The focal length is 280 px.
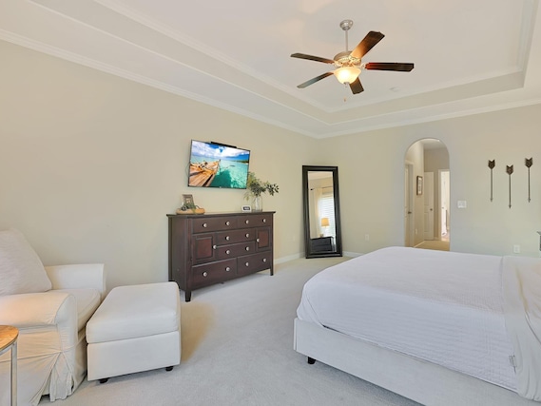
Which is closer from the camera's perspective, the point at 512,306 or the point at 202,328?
the point at 512,306

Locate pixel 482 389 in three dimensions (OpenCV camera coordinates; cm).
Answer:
(103, 90, 136)

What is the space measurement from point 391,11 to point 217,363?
3.40 m

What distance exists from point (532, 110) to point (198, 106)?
16.2 ft

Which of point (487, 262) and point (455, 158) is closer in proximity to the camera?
point (487, 262)

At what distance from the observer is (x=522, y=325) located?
1276mm

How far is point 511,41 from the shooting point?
3.07m

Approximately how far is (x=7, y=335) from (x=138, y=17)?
2.75 meters

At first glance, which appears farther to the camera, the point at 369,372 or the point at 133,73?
the point at 133,73

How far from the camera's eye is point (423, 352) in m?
1.52

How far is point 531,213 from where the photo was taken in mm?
4164

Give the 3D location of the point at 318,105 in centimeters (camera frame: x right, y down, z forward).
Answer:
(86, -176, 505)

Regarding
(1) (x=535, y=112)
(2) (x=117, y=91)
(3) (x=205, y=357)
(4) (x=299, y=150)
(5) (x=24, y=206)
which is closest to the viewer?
(3) (x=205, y=357)

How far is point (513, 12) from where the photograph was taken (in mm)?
2611

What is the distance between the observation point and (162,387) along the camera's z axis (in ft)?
5.98

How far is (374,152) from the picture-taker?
561cm

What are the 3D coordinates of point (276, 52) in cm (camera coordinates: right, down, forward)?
(7, -178, 332)

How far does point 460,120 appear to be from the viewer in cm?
468

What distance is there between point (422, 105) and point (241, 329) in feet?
14.1

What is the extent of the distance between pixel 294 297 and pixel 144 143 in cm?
265

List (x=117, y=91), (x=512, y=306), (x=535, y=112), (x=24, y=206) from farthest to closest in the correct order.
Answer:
(x=535, y=112)
(x=117, y=91)
(x=24, y=206)
(x=512, y=306)

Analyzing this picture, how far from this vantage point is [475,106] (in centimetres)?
438

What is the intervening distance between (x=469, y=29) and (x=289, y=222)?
3.87 m
